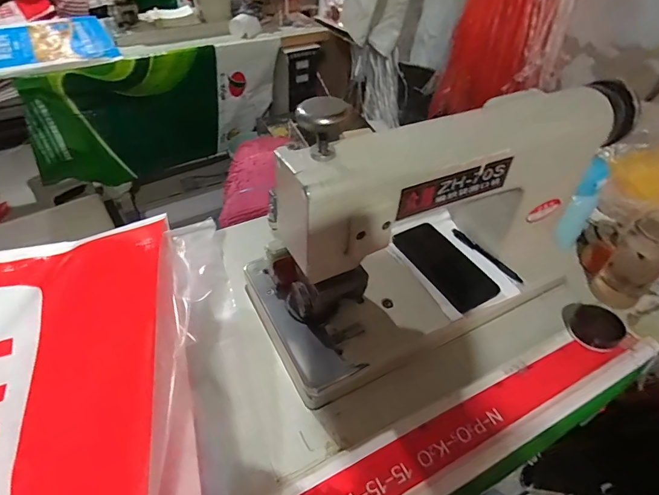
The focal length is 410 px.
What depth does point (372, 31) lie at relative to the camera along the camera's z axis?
147.7 centimetres

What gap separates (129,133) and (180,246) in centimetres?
120.0

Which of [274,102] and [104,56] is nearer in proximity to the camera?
[104,56]

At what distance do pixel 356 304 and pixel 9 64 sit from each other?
1.388m

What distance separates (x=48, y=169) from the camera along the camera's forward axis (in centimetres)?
151.7

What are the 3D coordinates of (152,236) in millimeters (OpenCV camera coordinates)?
(-261, -16, 587)

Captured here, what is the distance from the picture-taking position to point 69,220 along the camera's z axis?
1.378m

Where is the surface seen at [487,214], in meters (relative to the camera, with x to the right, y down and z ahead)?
(0.239, -0.050, 0.633)

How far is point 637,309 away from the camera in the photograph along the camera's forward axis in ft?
2.153

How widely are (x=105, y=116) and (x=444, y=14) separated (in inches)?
47.75

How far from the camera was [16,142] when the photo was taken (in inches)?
81.24

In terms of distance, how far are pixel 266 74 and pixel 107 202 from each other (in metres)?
0.860

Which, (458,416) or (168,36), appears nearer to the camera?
(458,416)

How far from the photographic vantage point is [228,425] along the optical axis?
505mm

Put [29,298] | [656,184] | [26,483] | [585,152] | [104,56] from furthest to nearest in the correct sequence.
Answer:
[104,56]
[656,184]
[585,152]
[29,298]
[26,483]

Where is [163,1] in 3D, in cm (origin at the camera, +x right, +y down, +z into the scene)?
(-98.2, -145.4, 233.6)

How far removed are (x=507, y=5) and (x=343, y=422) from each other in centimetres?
98.5

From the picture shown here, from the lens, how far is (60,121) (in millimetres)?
1365

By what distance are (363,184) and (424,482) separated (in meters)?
0.339

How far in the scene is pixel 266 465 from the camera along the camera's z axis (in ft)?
1.566

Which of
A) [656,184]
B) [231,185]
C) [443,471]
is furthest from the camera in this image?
[231,185]

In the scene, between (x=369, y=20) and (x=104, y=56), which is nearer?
(x=104, y=56)

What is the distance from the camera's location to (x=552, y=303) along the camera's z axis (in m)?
0.661
